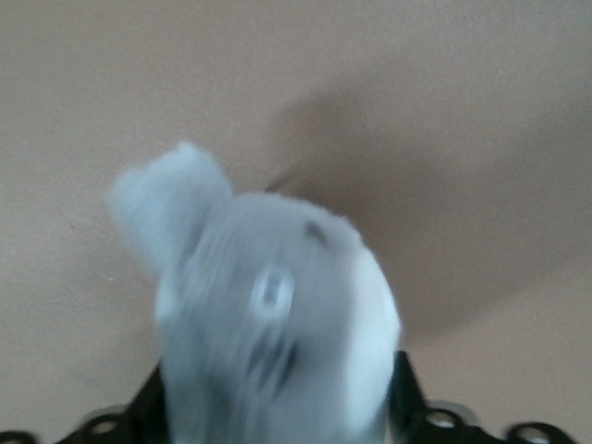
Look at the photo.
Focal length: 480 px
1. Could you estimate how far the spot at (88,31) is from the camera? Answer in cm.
Around 19.0 centimetres
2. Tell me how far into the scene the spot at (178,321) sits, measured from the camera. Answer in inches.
Around 5.0 inches
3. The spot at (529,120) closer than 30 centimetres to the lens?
Yes
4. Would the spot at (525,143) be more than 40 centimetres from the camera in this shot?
No
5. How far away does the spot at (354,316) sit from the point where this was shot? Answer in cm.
Around 12.4 centimetres
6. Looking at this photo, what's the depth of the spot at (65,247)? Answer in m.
Around 0.218 metres
